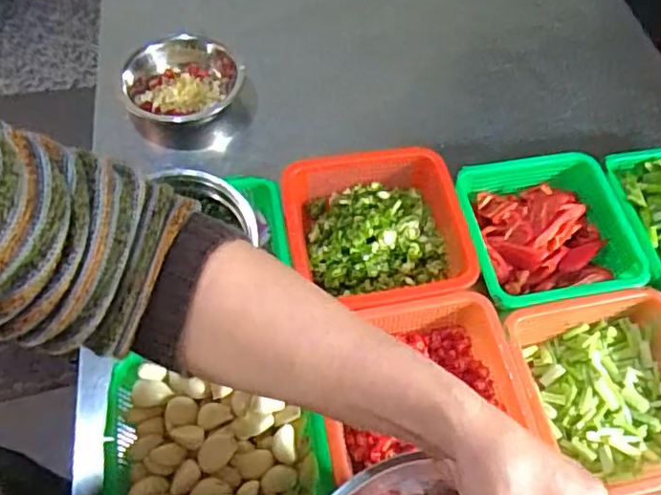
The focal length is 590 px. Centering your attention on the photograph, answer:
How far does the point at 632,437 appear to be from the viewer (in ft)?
1.72

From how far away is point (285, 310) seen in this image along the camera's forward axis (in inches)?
13.09

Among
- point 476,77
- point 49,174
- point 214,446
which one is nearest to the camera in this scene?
point 49,174

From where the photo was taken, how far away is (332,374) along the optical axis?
332 mm

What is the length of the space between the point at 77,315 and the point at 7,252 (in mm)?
57

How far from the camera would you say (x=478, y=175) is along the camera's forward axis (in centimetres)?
64.8

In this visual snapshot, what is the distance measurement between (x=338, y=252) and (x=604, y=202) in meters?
0.30

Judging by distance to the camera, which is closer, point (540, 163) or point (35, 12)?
point (540, 163)

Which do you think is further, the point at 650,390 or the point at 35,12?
the point at 35,12

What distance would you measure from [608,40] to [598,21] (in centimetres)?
4.1

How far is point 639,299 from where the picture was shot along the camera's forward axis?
0.57m

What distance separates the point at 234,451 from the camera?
1.614ft

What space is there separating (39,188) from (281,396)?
6.60 inches

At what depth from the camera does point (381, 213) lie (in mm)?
621

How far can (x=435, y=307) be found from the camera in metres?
0.56

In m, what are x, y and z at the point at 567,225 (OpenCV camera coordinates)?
(0.255, -0.023, 0.618)

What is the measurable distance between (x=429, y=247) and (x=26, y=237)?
1.379 feet

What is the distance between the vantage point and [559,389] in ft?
1.82

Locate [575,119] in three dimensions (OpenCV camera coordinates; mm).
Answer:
(322, -168, 751)

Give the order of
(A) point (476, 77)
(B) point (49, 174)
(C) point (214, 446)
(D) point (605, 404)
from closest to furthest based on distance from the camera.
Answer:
(B) point (49, 174)
(C) point (214, 446)
(D) point (605, 404)
(A) point (476, 77)

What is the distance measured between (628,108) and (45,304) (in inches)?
29.18

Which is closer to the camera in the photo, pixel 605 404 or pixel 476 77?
pixel 605 404

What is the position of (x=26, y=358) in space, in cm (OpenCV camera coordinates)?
(-64.7, 23.6, 134.2)
